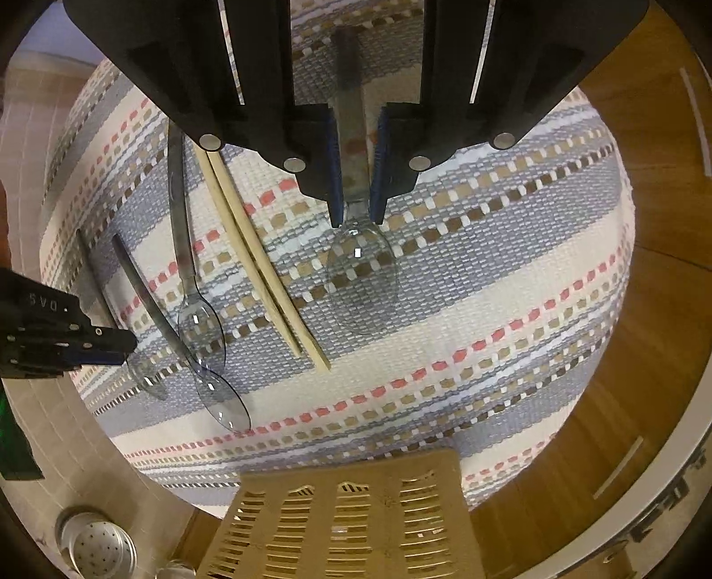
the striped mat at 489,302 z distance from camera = 140 millimetres
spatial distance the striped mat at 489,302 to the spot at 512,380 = 61 millimetres
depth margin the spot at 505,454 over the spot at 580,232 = 41 millimetres
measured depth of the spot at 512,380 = 151 millimetres
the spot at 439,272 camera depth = 139 millimetres
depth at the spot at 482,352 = 147 millimetres
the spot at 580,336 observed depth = 142 millimetres
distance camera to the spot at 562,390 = 152 millimetres
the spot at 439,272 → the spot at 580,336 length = 121 millimetres
